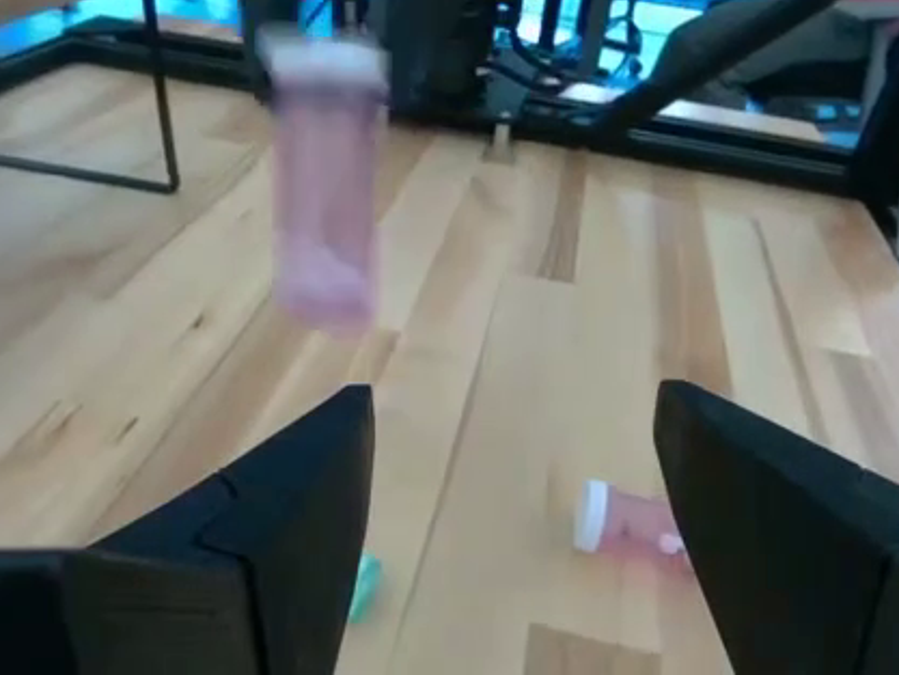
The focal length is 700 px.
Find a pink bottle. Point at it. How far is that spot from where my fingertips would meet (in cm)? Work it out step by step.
Where the fingertips would meet: at (516, 415), depth ≈ 11.0 cm
Pink bottle: at (624, 522), depth ≈ 28.2 cm
Ahead = object depth - fingertip depth = 28.2 - 11.0 = 17.2 cm
Right of the fingertips ≈ 6.0 cm
Down from the fingertips ≈ 7.4 cm
Straight-line distance = sqrt(ahead^2 + right^2 + down^2) = sqrt(17.2^2 + 6.0^2 + 7.4^2) = 19.7 cm
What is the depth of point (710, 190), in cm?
56.9
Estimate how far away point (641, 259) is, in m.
0.465
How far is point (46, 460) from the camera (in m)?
0.282
